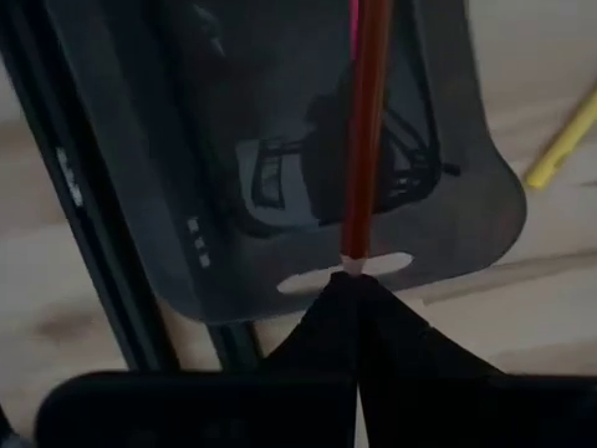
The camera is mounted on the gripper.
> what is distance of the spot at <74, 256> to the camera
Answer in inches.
9.9
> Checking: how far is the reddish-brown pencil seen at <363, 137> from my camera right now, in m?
0.099
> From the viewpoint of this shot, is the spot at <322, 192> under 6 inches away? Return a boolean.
False
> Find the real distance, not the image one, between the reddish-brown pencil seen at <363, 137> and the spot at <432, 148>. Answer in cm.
12.3
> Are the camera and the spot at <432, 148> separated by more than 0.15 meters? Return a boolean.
True
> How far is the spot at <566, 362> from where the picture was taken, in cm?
23.1
